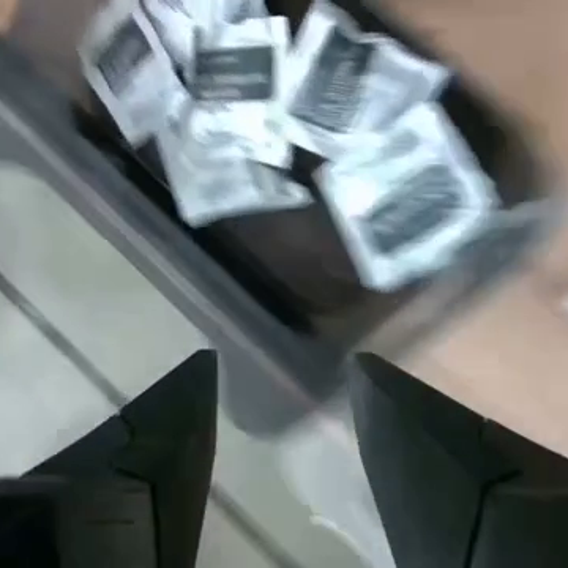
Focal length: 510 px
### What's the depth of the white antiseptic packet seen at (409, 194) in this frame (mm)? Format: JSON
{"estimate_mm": 203}

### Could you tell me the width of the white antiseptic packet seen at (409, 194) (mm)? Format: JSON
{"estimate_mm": 59}

